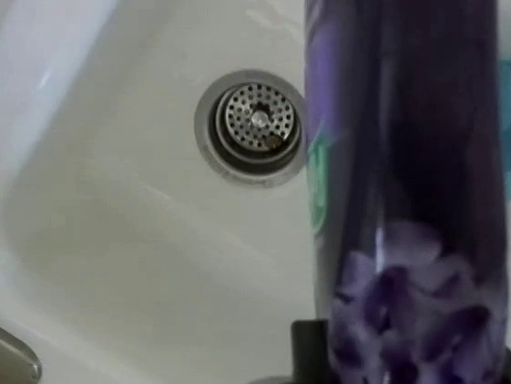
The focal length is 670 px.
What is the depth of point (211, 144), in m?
0.642
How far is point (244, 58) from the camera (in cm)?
59.3
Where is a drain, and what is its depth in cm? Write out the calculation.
Position in the image: (251, 104)
Endpoints: (248, 70), (248, 184)
Apparent span = 184 - 70 = 114 px
Actual span ≈ 10.8 cm
Distance = focal length · actual span / apparent span = 670 · 10.8 / 114 = 63.5 cm
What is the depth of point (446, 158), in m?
0.122
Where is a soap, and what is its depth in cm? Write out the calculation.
Position in the image: (404, 175)
Endpoints: (314, 234), (505, 227)
Apparent span = √((505 - 314)² + (234 - 227)²) = 191 px
Actual span ≈ 3.7 cm
Distance = focal length · actual span / apparent span = 670 · 3.7 / 191 = 13.0 cm
